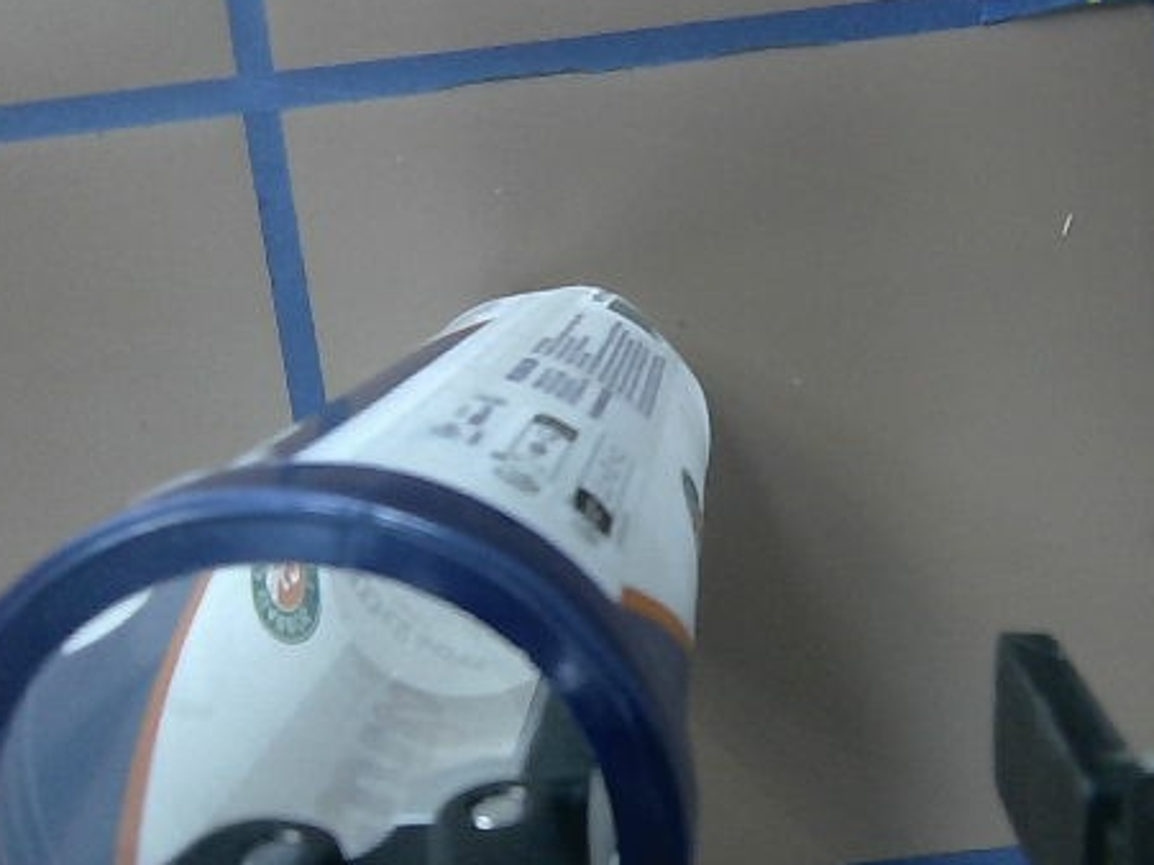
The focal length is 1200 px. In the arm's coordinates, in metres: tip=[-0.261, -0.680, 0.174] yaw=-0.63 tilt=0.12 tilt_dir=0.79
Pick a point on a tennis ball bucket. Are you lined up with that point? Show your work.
Tennis ball bucket: at (546, 415)
Spot straight below the gripper: (770, 496)
Gap right in the picture ≈ -0.035 m
Gap up in the picture ≈ 0.038 m
Picture right, in the arm's axes = (cos(yaw), sin(yaw)) = (cos(-0.63), sin(-0.63)) = (0.808, -0.589)
Picture up, in the arm's axes = (-sin(yaw), cos(yaw)) = (0.589, 0.808)
Move = gap right × picture right + gap up × picture up = -0.035 × (0.808, -0.589) + 0.038 × (0.589, 0.808) = (-0.006, 0.051) m
Target = tip + move = (-0.261, -0.680) + (-0.006, 0.051) = (-0.267, -0.629) m
Length of the move = √((-0.006)² + 0.051²) = 0.051 m
Lined up (within 0.02 m)? 0.051 ≥ 0.02, so no
